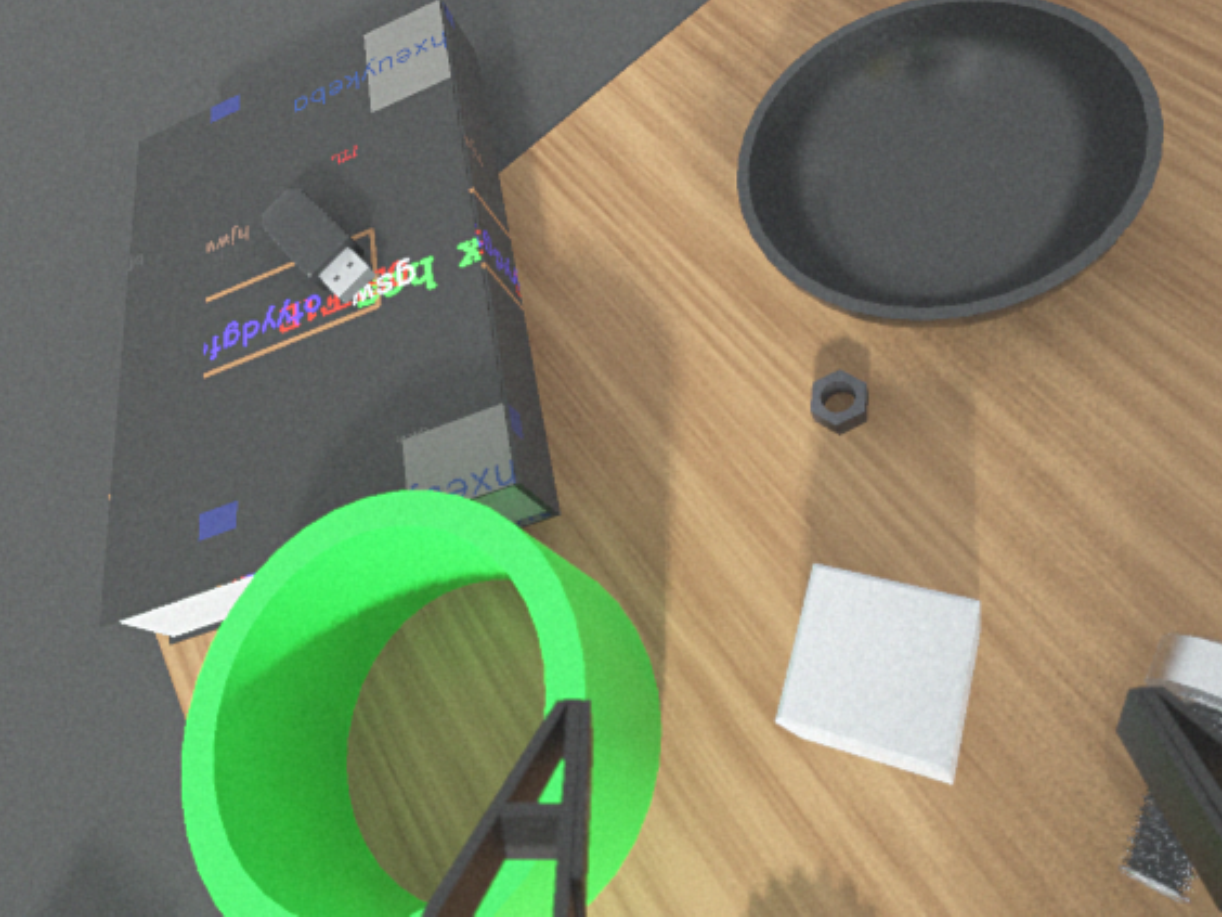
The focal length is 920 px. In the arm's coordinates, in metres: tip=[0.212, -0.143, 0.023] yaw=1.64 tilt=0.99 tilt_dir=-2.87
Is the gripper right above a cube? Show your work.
Cube: pixel (882, 670)
Spot straight below the gripper: (878, 739)
Offset right in the picture ≈ 0.003 m
Offset up in the picture ≈ 0.012 m
Picture right, in the arm's axes = (cos(yaw), sin(yaw)) = (cos(1.64), sin(1.64)) = (-0.069, 0.998)
Picture up, in the arm's axes = (-sin(yaw), cos(yaw)) = (-0.998, -0.069)
Move = offset right × picture right + offset up × picture up = 0.003 × (-0.069, 0.998) + 0.012 × (-0.998, -0.069) = (-0.012, 0.002) m
New position = tip + move = (0.212, -0.143) + (-0.012, 0.002) = (0.200, -0.141) m
Length of the move = √((-0.012)² + 0.002²) = 0.012 m
Lined up (within 0.02 m)? 0.012 < 0.02, so yes
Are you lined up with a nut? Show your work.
Nut: pixel (837, 386)
Spot straight below the gripper: (878, 739)
Offset right in the picture ≈ -0.001 m
Offset up in the picture ≈ 0.084 m
Picture right, in the arm's axes = (cos(yaw), sin(yaw)) = (cos(1.64), sin(1.64)) = (-0.069, 0.998)
Picture up, in the arm's axes = (-sin(yaw), cos(yaw)) = (-0.998, -0.069)
Move = offset right × picture right + offset up × picture up = -0.001 × (-0.069, 0.998) + 0.084 × (-0.998, -0.069) = (-0.084, -0.007) m
New position = tip + move = (0.212, -0.143) + (-0.084, -0.007) = (0.128, -0.150) m
Length of the move = √((-0.084)² + (-0.007)²) = 0.084 m
Lined up (within 0.02 m)? 0.084 ≥ 0.02, so no
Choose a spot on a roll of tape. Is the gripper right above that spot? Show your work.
Roll of tape: pixel (313, 681)
Spot straight below the gripper: (878, 739)
Offset right in the picture ≈ -0.132 m
Offset up in the picture ≈ 0.020 m
Picture right, in the arm's axes = (cos(yaw), sin(yaw)) = (cos(1.64), sin(1.64)) = (-0.069, 0.998)
Picture up, in the arm's axes = (-sin(yaw), cos(yaw)) = (-0.998, -0.069)
Move = offset right × picture right + offset up × picture up = -0.132 × (-0.069, 0.998) + 0.020 × (-0.998, -0.069) = (-0.011, -0.133) m
New position = tip + move = (0.212, -0.143) + (-0.011, -0.133) = (0.201, -0.276) m
Length of the move = √((-0.011)² + (-0.133)²) = 0.133 m
Lined up (within 0.02 m)? 0.133 ≥ 0.02, so no
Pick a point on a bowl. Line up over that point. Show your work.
Bowl: pixel (950, 159)
Spot straight below the gripper: (878, 739)
Offset right in the picture ≈ 0.035 m
Offset up in the picture ≈ 0.145 m
Picture right, in the arm's axes = (cos(yaw), sin(yaw)) = (cos(1.64), sin(1.64)) = (-0.069, 0.998)
Picture up, in the arm's axes = (-sin(yaw), cos(yaw)) = (-0.998, -0.069)
Move = offset right × picture right + offset up × picture up = 0.035 × (-0.069, 0.998) + 0.145 × (-0.998, -0.069) = (-0.147, 0.025) m
New position = tip + move = (0.212, -0.143) + (-0.147, 0.025) = (0.065, -0.118) m
Length of the move = √((-0.147)² + 0.025²) = 0.149 m
Lined up to begin with (within 0.02 m)? 0.149 ≥ 0.02, so no
